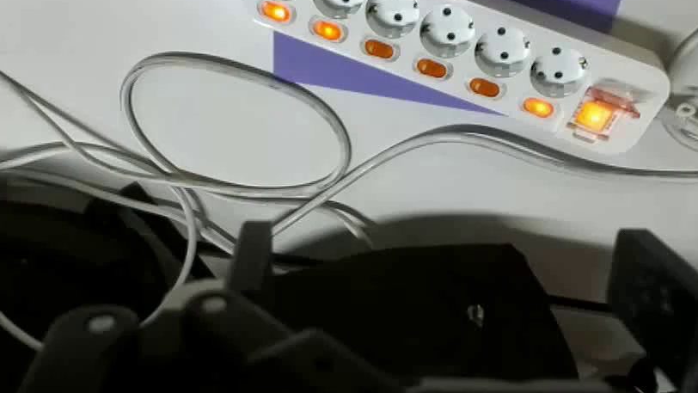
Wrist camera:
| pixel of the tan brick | not visible |
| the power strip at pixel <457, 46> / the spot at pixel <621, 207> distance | 21.0 cm |
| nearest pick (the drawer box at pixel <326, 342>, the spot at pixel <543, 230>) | can't see any drawer box |
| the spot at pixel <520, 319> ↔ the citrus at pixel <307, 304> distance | no citrus in view |
